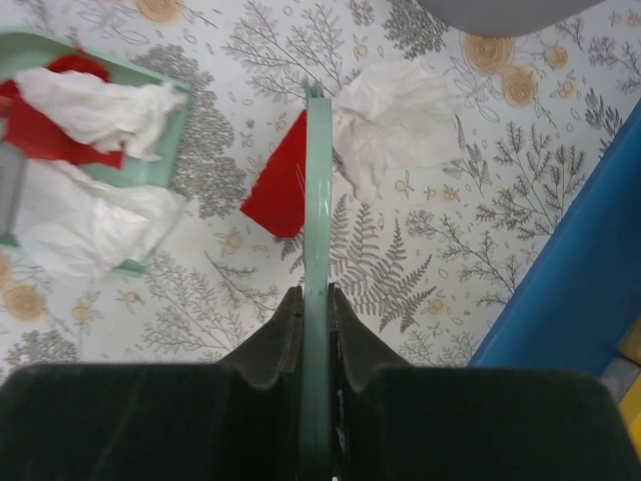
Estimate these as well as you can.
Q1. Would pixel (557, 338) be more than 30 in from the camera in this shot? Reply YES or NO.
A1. NO.

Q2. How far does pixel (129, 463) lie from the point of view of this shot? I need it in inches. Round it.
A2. 1 in.

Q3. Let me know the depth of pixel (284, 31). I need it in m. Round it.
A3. 0.29 m.

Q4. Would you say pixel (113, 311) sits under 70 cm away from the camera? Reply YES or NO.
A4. YES.

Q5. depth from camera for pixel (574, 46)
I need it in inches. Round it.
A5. 12 in.

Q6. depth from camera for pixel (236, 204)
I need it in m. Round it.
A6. 0.31 m.

